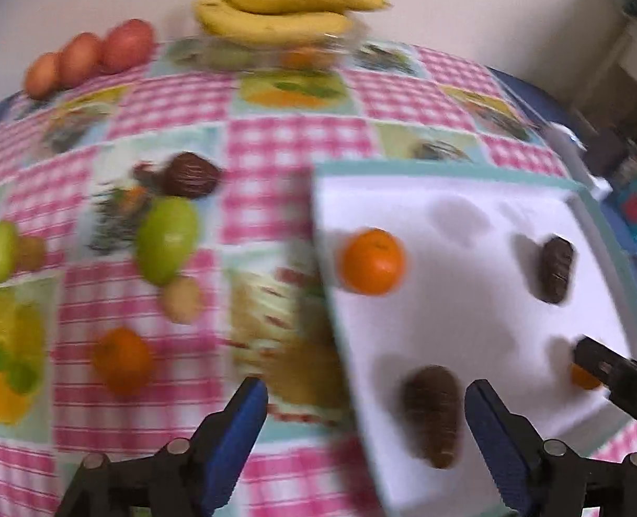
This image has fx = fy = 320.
From the lens, pixel (175,418) is about 14.3 centimeters away.
Seen from the camera, pixel (268,365) lies at a depth of 16.4 centimeters.
Looking through the camera, pixel (486,375) is about 16.9 centimeters away.
Of the two, pixel (297,88) and pixel (371,298), the farther is pixel (297,88).
The distance of pixel (486,375) from pixel (297,88) is about 29.8 centimeters.
The distance between the lens and pixel (237,85) is 28.4 centimeters.
From pixel (491,129) to pixel (237,85) it is 27.1 centimeters.
